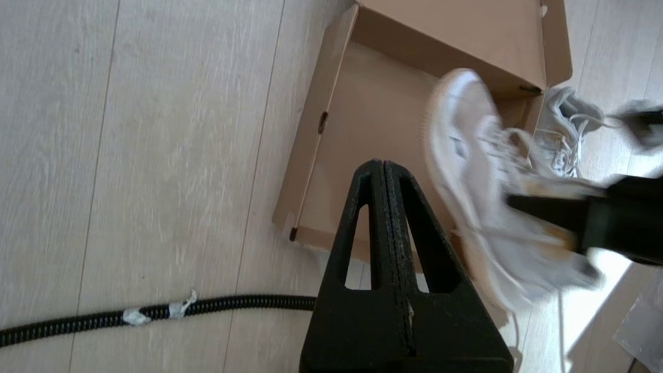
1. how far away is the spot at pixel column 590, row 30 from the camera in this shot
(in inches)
30.3 in
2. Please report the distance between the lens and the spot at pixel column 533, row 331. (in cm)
80.7 cm
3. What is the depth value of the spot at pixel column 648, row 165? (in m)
0.857 m
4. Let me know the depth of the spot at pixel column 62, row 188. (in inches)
20.2 in
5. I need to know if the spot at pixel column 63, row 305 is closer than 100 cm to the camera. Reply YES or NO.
YES
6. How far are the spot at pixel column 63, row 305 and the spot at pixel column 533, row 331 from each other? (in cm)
84.3 cm
